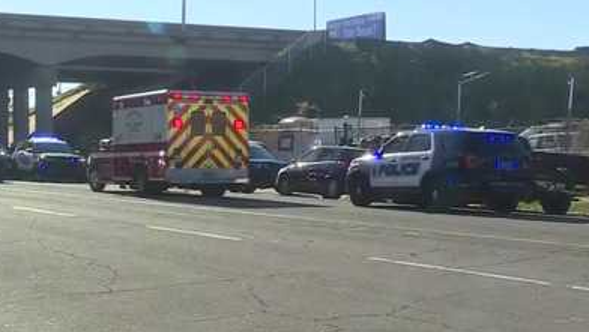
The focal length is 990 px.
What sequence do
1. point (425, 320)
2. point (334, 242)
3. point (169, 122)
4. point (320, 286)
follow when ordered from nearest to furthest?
point (425, 320) → point (320, 286) → point (334, 242) → point (169, 122)

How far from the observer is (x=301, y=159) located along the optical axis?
29.3m

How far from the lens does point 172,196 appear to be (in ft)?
90.3

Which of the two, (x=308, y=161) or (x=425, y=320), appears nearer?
(x=425, y=320)

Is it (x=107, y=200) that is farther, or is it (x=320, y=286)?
(x=107, y=200)

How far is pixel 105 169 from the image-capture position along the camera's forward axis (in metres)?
29.2

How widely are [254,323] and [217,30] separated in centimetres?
6066

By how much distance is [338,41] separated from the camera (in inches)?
3123

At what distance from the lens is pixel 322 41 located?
75.8 meters

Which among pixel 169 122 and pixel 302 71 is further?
pixel 302 71

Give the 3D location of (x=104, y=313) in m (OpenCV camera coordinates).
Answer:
(-1.77, 1.37, 9.19)

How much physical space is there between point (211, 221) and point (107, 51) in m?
49.4

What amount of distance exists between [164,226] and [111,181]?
38.8ft

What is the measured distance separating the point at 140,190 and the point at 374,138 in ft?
32.6

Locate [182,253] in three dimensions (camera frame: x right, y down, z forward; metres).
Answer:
(-1.53, 1.19, 13.52)

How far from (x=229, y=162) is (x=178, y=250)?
40.7 feet

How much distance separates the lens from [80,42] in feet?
213

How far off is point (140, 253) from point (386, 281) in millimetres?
4242

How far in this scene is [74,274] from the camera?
11776mm

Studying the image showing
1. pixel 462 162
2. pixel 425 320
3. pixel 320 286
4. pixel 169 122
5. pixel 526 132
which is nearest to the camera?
pixel 425 320

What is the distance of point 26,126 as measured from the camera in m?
71.1

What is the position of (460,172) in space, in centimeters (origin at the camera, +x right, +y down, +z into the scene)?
(356, 13, 2140)

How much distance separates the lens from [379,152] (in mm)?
23293
